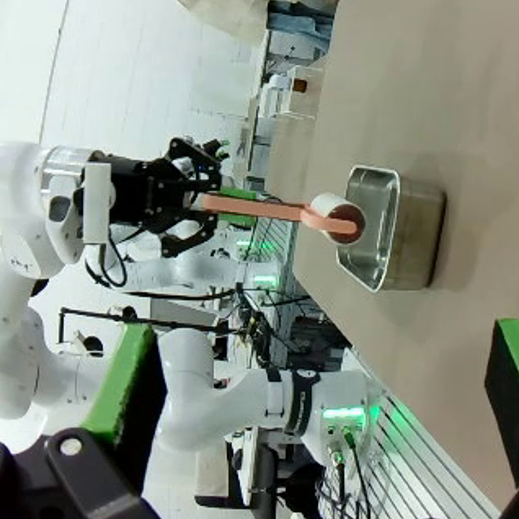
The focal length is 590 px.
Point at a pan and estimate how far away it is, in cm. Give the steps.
Position in the image: (400, 227)
Opposite edges: (381, 291), (399, 173)
Apparent span = √((399 - 381)² + (291 - 173)²) = 119 px
True span ≈ 11.7 cm
Distance from the camera = focal length · true span / apparent span = 590 · 11.7 / 119 = 58.0 cm
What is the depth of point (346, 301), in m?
0.85
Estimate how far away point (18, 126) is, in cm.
398.1
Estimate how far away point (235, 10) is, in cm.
313.3
